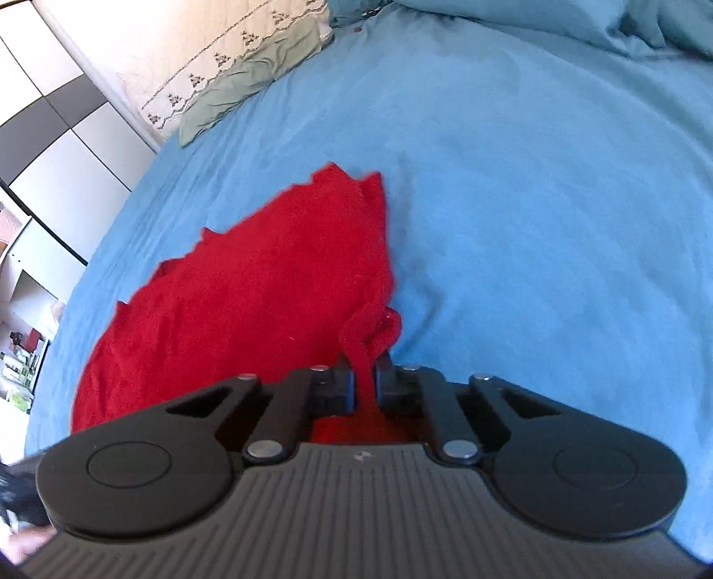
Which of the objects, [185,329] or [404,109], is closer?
[185,329]

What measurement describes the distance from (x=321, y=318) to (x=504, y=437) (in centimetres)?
11.5

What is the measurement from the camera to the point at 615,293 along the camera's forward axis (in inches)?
4.30

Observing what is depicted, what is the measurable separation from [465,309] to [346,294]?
0.188 ft

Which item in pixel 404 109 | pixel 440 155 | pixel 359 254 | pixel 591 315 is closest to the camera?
pixel 591 315

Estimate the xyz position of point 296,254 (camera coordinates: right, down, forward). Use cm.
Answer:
(-4.1, -1.9, 19.7)

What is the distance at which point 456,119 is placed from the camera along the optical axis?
23.4cm

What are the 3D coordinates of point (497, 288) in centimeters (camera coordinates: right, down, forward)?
(5.9, 0.1, 14.0)

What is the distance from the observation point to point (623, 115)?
0.505ft

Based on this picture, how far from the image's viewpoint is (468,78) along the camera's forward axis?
0.882 ft

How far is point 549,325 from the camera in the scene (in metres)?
0.118

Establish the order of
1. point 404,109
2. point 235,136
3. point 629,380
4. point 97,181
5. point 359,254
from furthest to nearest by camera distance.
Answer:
point 97,181 > point 235,136 > point 404,109 > point 359,254 > point 629,380

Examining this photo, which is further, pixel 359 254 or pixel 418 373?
pixel 359 254

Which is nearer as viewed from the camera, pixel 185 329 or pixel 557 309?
pixel 557 309

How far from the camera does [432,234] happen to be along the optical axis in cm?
17.7

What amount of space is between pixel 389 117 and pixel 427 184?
0.127 metres

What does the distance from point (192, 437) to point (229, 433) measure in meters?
0.010

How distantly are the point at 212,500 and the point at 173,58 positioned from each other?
1646 mm

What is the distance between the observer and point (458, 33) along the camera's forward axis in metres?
0.367

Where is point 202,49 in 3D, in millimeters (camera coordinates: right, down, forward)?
(-681, -995, 1014)

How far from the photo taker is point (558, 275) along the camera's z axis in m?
0.128

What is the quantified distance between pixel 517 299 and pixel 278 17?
1397mm

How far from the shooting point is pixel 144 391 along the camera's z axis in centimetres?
20.3
